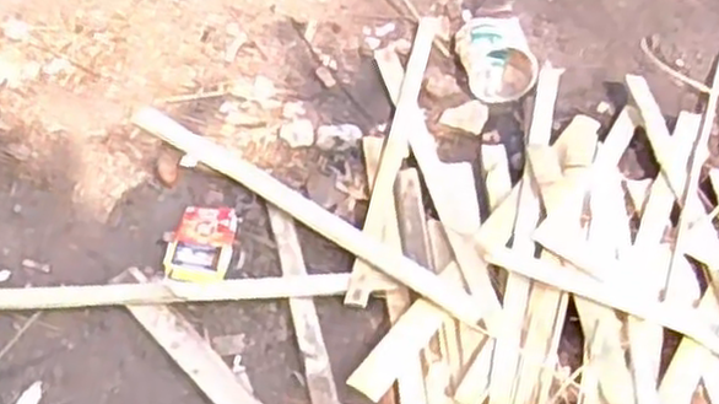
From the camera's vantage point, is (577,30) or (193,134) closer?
(193,134)

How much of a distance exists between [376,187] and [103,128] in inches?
14.46

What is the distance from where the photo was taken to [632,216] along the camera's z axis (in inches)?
43.48

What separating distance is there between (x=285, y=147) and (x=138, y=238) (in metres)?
0.222

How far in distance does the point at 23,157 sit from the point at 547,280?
25.95 inches

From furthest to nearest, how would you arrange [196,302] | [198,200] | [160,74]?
[160,74] → [198,200] → [196,302]

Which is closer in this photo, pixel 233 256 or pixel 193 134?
pixel 233 256

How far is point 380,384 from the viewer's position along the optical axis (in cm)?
90.6

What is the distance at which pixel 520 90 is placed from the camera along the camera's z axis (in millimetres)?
1253

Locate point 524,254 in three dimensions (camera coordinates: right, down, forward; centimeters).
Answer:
(18.8, 6.0, 101.5)

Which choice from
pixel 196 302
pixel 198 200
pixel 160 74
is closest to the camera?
pixel 196 302

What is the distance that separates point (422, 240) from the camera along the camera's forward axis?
1.047 m

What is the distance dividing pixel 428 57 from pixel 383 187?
26.2 centimetres

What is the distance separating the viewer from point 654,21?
4.496ft

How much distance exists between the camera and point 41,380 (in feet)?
3.051

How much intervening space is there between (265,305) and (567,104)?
52.8cm

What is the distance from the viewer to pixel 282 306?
99.0 cm

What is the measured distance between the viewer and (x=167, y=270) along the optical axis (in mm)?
1017

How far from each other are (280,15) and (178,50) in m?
0.168

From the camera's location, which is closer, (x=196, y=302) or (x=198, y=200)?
(x=196, y=302)

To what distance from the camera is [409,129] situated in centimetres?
116.6

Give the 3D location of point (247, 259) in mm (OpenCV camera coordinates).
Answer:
(-129, 66, 1033)

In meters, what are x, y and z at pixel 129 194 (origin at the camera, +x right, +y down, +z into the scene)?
(-0.280, -0.009, 1.101)
